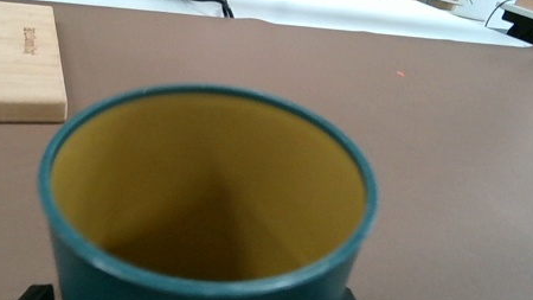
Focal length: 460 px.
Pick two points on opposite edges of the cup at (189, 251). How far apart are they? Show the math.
Real span ≈ 6.3 cm
Edge pixels: (53, 251), (357, 251)
Apparent span = 357 − 53 = 304 px
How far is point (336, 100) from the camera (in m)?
0.452
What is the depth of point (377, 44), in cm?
69.7
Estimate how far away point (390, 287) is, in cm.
22.7
